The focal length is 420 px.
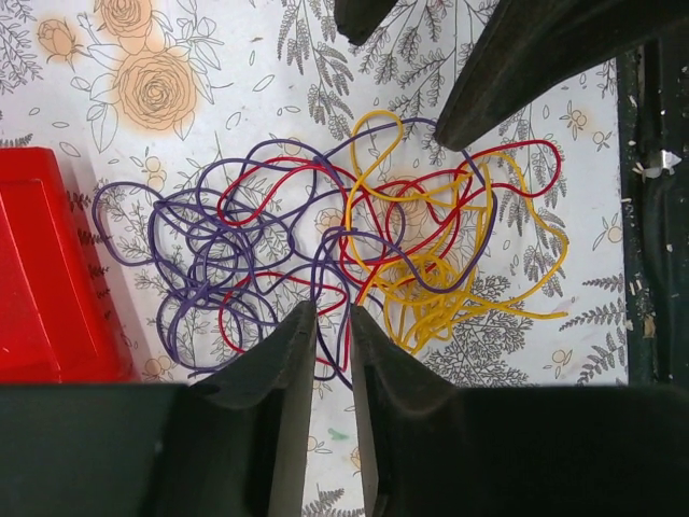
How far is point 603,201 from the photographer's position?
0.221 metres

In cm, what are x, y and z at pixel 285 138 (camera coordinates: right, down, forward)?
(-2.6, -6.5, 22.0)

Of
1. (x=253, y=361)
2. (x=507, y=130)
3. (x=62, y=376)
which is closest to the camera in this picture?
(x=253, y=361)

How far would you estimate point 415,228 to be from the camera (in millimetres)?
226

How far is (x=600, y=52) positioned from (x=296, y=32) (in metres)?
0.160

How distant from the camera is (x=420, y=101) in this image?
0.707ft

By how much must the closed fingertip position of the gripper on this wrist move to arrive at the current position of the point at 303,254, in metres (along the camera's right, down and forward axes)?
(-0.017, -0.022, 0.081)

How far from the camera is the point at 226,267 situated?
0.209 metres

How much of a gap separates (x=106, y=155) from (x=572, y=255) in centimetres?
25.7

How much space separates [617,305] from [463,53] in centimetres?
15.9

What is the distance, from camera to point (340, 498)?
0.255 metres

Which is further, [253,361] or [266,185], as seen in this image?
[266,185]

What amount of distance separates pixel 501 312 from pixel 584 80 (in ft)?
0.416

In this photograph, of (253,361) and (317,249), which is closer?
(253,361)

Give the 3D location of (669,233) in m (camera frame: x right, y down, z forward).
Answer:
(0.180, -0.016, 0.225)

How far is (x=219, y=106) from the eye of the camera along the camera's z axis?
0.718 ft

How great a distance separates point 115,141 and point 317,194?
11.1cm

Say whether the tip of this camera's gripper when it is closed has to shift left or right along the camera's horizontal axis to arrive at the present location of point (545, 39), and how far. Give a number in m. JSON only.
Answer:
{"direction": "right", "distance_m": 0.041}

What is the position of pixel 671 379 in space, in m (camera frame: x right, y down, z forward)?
(0.195, 0.068, 0.242)

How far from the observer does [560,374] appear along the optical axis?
0.238 metres

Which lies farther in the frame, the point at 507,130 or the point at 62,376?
the point at 507,130

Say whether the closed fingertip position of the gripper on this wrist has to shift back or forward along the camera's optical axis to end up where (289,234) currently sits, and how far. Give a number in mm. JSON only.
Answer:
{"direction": "forward", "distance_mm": 73}

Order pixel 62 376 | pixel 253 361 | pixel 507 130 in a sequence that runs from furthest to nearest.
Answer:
pixel 507 130
pixel 62 376
pixel 253 361

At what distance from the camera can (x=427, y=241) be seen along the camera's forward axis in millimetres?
214

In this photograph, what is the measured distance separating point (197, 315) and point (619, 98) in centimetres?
25.2

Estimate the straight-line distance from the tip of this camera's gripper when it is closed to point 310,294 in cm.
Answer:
8.2

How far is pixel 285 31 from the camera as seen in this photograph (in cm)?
21.2
